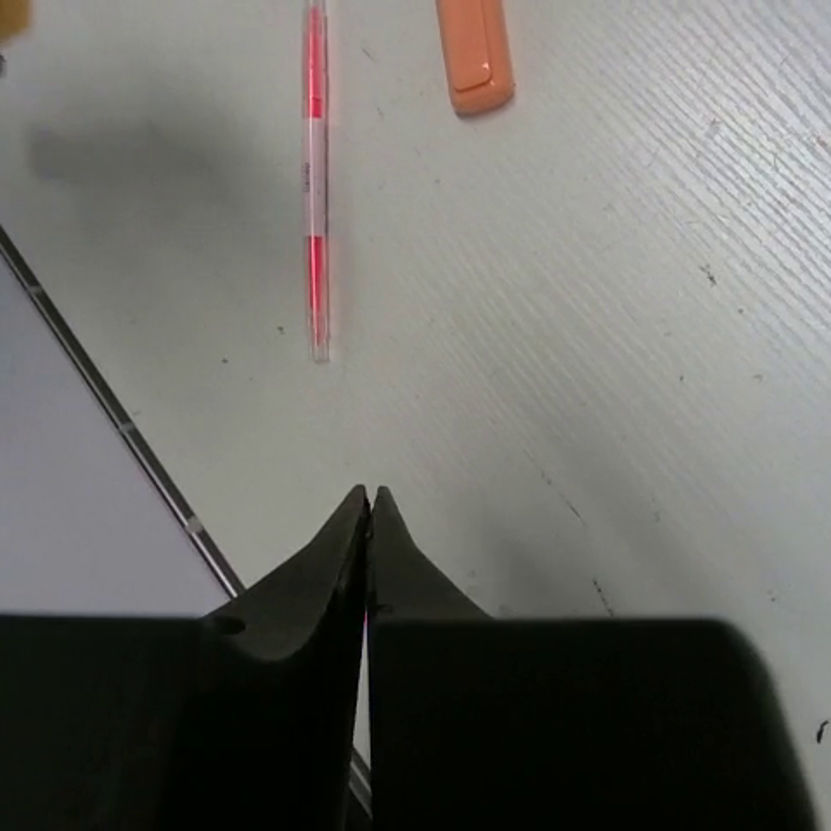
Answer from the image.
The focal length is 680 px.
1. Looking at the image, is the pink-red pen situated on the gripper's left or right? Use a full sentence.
The lateral correction needed for the pink-red pen is to the left.
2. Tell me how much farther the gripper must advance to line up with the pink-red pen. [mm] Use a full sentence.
In the gripper's forward direction, the gap from the tips to the pink-red pen measures 214 millimetres.
